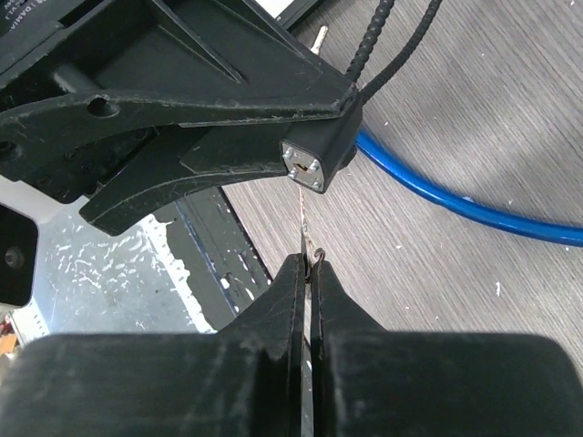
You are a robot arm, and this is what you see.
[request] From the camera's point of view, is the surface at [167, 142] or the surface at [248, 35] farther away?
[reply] the surface at [167, 142]
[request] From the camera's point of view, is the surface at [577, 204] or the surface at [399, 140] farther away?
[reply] the surface at [399, 140]
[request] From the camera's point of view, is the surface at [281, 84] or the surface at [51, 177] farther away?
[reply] the surface at [51, 177]
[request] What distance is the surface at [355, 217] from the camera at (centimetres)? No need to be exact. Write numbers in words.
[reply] thirty-two centimetres
